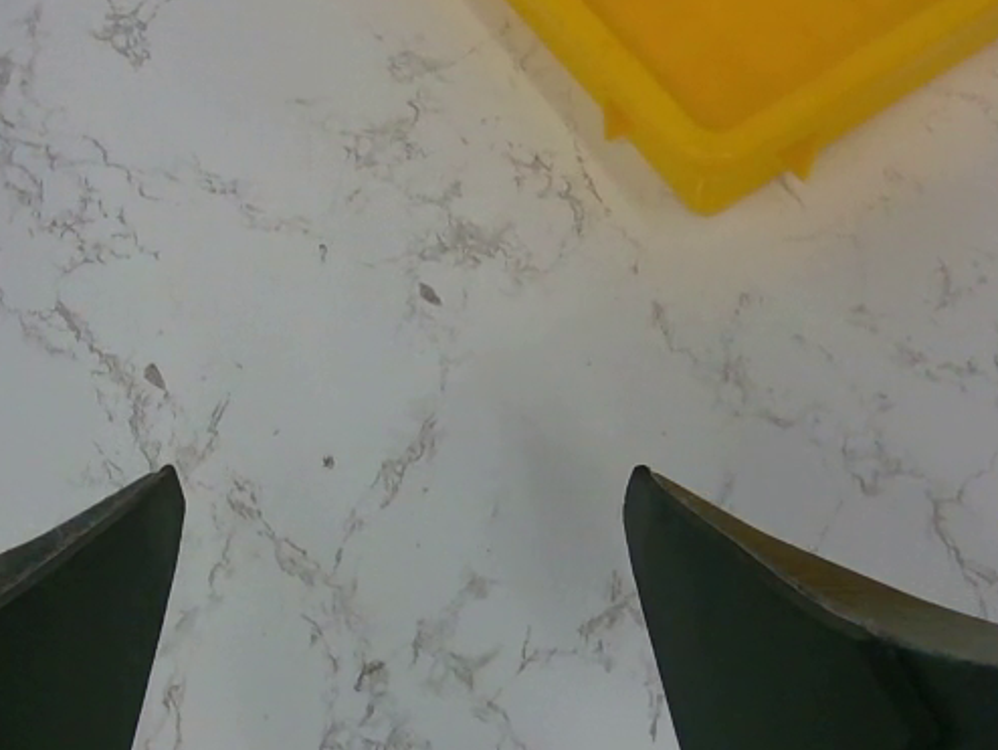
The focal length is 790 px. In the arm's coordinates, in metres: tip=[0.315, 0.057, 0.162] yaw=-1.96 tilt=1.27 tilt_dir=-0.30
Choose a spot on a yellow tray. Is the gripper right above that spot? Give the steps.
Yellow tray: pixel (734, 47)
Spot straight below the gripper: (522, 594)
Offset right in the picture ≈ 0.104 m
Offset up in the picture ≈ 0.216 m
Picture right, in the arm's axes = (cos(yaw), sin(yaw)) = (cos(-1.96), sin(-1.96)) = (-0.379, -0.925)
Picture up, in the arm's axes = (-sin(yaw), cos(yaw)) = (0.925, -0.379)
Move = offset right × picture right + offset up × picture up = 0.104 × (-0.379, -0.925) + 0.216 × (0.925, -0.379) = (0.160, -0.178) m
Goal = tip + move = (0.315, 0.057) + (0.160, -0.178) = (0.475, -0.121) m
Length of the move = √(0.160² + (-0.178)²) = 0.239 m
Lined up (within 0.02 m)? 0.239 ≥ 0.02, so no
